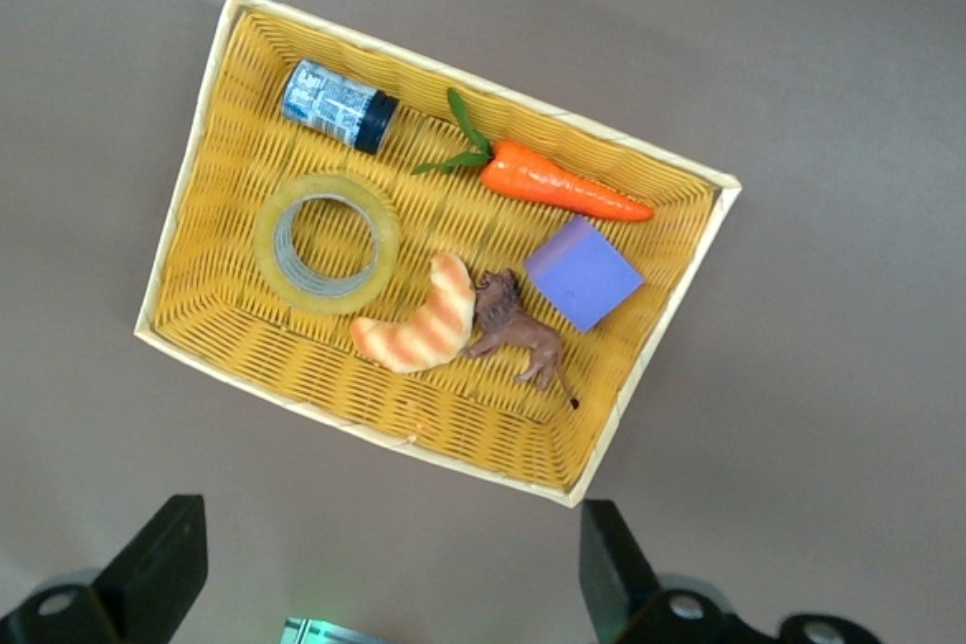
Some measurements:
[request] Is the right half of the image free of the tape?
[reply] yes
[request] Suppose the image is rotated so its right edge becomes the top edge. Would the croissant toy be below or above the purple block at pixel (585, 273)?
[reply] below
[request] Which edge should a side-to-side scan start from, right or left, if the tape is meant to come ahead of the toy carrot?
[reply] left
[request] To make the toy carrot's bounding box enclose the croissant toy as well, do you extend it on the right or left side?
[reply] left
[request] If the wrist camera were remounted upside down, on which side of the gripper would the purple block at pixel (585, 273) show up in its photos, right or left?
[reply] left
